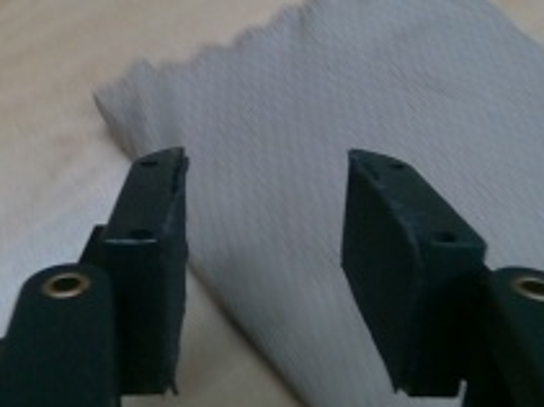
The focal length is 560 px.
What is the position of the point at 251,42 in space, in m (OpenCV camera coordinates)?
(-0.006, -0.047, 0.161)

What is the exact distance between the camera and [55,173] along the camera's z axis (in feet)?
0.45

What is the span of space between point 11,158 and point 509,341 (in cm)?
11.9

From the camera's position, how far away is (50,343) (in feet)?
0.19

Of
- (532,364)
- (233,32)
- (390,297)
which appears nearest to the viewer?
(532,364)

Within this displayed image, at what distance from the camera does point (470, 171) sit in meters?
0.15

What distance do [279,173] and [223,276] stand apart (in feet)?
0.10

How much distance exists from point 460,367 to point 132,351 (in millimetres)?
44

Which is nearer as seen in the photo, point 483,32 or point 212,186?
point 212,186

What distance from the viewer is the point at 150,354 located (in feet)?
0.25

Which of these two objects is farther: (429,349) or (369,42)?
(369,42)

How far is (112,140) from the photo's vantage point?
0.14 meters

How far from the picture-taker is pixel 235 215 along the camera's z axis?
0.455 ft

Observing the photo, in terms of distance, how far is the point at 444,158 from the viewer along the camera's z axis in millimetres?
154

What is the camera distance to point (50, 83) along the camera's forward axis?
14.6cm

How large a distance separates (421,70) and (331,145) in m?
0.04

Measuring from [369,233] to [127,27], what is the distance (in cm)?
10.5

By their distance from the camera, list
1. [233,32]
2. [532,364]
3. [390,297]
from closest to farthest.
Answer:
1. [532,364]
2. [390,297]
3. [233,32]

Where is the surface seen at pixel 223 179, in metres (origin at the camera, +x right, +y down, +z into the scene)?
(-0.013, -0.006, 0.142)

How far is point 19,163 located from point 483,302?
0.367 ft

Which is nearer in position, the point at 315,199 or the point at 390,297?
the point at 390,297

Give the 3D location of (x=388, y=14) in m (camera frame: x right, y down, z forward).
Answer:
(0.035, -0.058, 0.173)

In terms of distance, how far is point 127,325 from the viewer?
74 mm
